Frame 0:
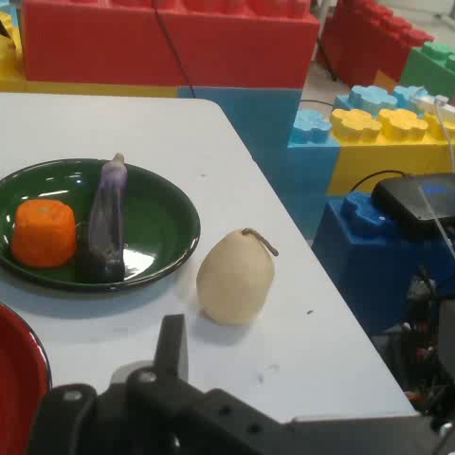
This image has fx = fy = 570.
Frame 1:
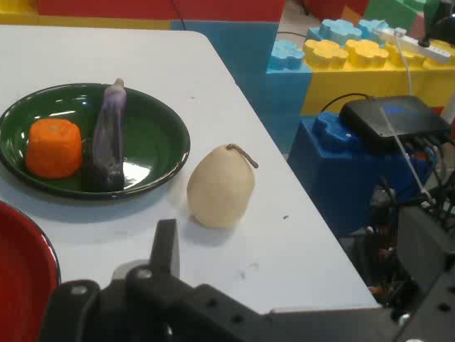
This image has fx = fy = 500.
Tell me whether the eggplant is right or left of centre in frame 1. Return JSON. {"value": "left"}
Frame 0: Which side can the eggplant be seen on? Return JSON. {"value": "left"}
